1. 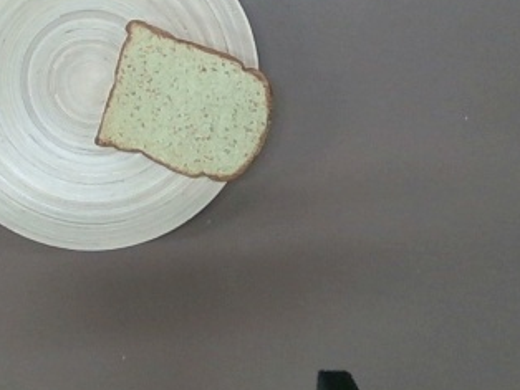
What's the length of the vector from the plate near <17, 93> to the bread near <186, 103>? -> 158 millimetres
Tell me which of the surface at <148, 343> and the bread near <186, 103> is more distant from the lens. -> the surface at <148, 343>
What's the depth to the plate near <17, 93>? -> 554 millimetres
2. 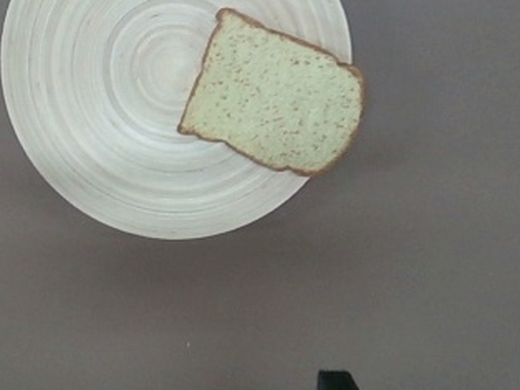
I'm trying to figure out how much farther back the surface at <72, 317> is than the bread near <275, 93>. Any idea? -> 95 millimetres
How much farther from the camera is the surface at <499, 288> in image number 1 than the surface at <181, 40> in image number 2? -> 100 millimetres
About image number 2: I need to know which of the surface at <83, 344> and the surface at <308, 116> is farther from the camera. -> the surface at <83, 344>
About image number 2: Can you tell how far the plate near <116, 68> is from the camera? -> 556 millimetres
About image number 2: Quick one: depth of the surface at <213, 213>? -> 579 millimetres
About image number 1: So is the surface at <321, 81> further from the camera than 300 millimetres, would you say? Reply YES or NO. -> YES
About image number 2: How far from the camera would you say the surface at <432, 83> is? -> 589 millimetres
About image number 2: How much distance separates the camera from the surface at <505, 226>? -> 633 millimetres
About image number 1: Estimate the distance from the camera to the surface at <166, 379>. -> 649 millimetres
